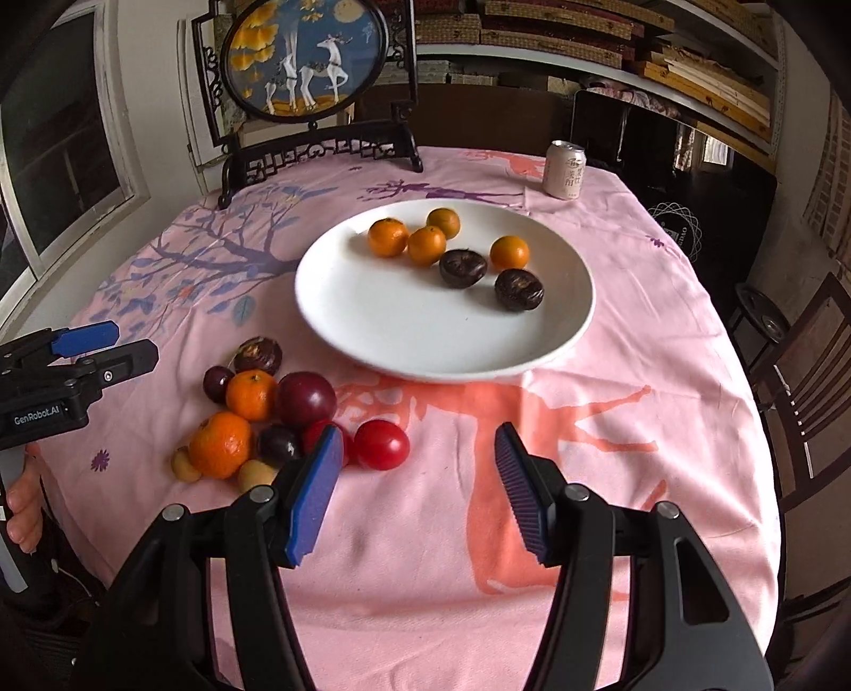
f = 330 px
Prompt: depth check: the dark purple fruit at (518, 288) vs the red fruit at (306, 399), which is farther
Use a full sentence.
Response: For the dark purple fruit at (518, 288) versus the red fruit at (306, 399), the deeper object is the dark purple fruit.

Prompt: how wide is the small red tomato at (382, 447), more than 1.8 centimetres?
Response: yep

